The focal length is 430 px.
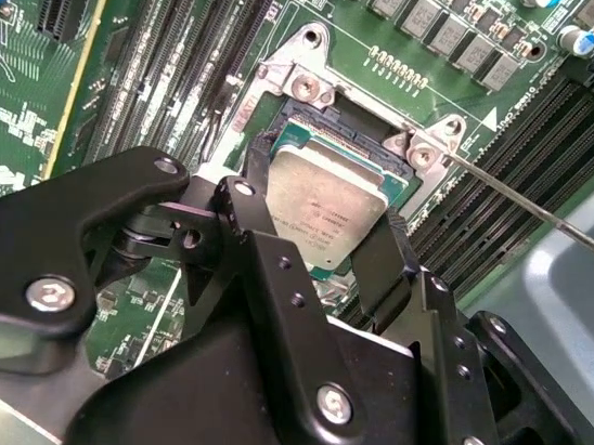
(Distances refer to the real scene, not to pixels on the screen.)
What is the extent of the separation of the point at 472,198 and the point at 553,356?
2.42 inches

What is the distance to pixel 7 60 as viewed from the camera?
132mm

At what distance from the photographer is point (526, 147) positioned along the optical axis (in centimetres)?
14.9

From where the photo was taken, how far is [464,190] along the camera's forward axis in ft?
0.512

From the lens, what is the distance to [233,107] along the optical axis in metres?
0.140

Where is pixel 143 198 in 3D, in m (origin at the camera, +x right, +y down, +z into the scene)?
(-0.034, -0.005, 0.095)

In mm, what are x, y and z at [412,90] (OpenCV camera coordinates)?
(37, -43, 139)

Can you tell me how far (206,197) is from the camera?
0.116 meters

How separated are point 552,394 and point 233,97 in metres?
0.119

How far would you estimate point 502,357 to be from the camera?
0.107 m

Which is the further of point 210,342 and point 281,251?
point 281,251

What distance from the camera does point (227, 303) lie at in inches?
3.74

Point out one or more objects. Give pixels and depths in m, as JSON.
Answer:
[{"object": "cpu", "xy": [324, 204], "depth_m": 0.147}, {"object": "locking lever", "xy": [552, 221], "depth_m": 0.105}]

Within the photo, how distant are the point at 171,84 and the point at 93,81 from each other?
26 mm

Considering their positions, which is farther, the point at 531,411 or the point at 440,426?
the point at 531,411

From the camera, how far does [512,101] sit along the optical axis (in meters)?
0.141

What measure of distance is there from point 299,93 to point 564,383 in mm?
128
